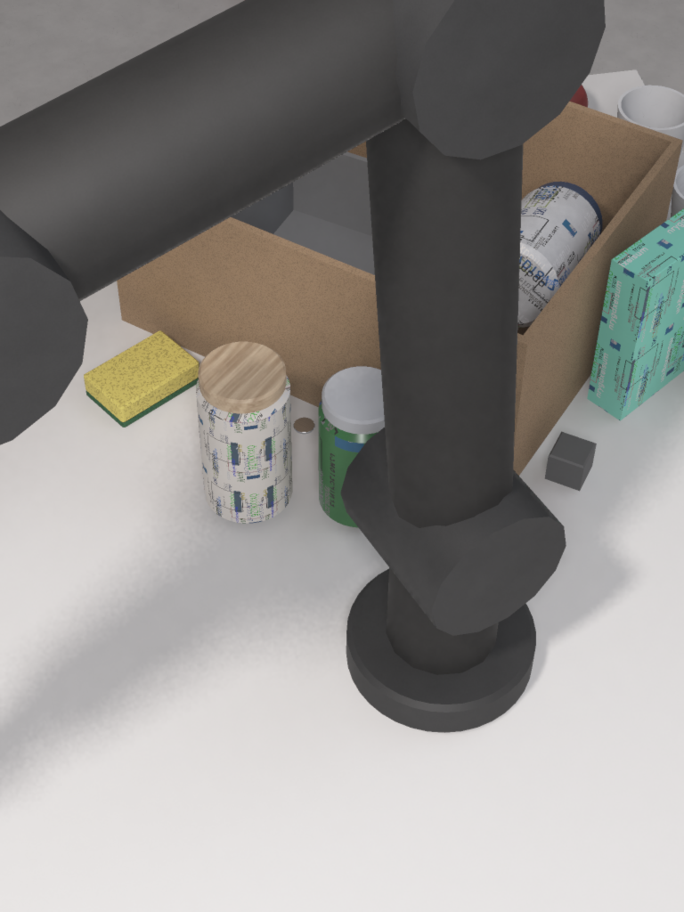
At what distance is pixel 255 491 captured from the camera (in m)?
1.26

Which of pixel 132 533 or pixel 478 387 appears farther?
pixel 132 533

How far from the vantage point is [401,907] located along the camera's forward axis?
1067 millimetres

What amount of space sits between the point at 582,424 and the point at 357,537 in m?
0.23

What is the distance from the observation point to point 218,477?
1253 millimetres

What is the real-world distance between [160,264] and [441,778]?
51.7cm

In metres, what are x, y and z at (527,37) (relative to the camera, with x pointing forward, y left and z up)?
(0.728, -0.086, 0.193)

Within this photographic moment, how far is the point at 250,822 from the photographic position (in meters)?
1.11

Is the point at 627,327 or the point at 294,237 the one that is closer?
the point at 627,327

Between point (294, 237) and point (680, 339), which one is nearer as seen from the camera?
point (680, 339)

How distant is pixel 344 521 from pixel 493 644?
0.595 ft

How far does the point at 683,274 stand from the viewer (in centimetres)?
129.6

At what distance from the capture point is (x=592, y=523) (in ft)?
4.25

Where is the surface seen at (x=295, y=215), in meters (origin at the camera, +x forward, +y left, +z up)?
(1.550, 0.046, 0.237)

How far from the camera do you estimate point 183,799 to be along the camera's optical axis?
1.12 m

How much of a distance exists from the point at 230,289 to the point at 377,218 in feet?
1.64

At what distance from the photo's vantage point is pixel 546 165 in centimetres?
145.4
